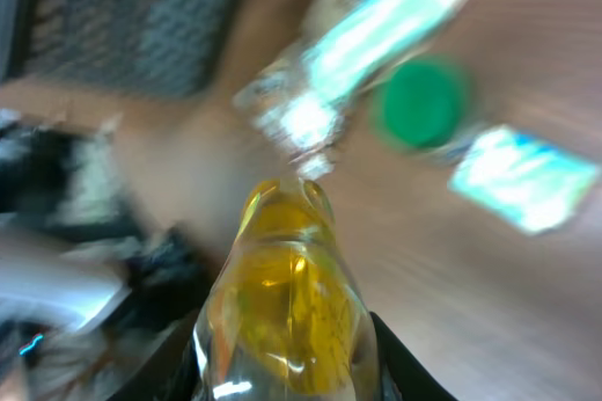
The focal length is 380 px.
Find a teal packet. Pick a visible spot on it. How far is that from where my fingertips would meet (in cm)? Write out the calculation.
Where the fingertips would meet: at (294, 331), depth ~ 9.5 cm
Teal packet: at (528, 181), depth ~ 26.2 cm
Forward = object depth - fingertip depth = 26.2 - 9.5 = 16.7 cm
Right of the fingertips ~ 16.4 cm
Down from the fingertips ~ -4.3 cm
Distance = sqrt(forward**2 + right**2 + down**2) = sqrt(16.7**2 + 16.4**2 + (-4.3)**2) = 23.8 cm
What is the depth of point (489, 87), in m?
0.312
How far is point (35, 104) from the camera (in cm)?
77.7
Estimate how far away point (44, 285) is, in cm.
37.3
